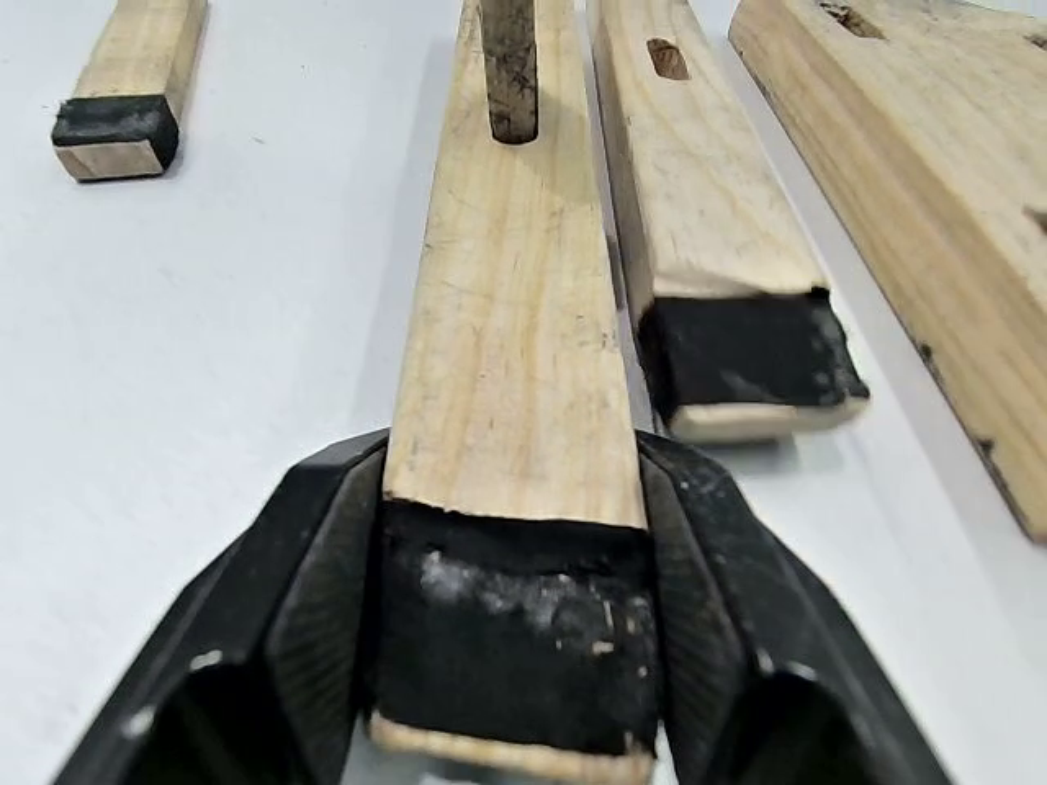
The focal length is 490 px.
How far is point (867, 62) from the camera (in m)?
0.158
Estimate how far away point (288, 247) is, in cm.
12.7
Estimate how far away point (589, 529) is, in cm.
7.1
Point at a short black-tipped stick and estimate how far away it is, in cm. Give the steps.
Location: (514, 58)
Edges: (486, 72), (535, 70)
Span in pixels = √((535 − 486)² + (72 − 70)²) = 49 px
Actual span ≈ 1.0 cm
Distance from the camera = focal length × actual span / span in pixels = 490 × 1.0 / 49 = 10.0 cm
